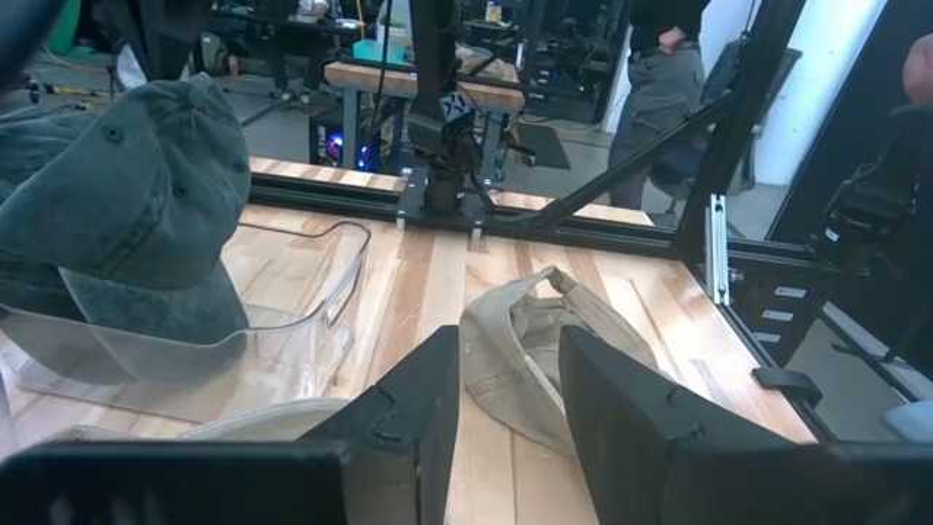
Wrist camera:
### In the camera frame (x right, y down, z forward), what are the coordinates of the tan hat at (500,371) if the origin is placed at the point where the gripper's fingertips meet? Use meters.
(0.015, 0.066, 0.276)

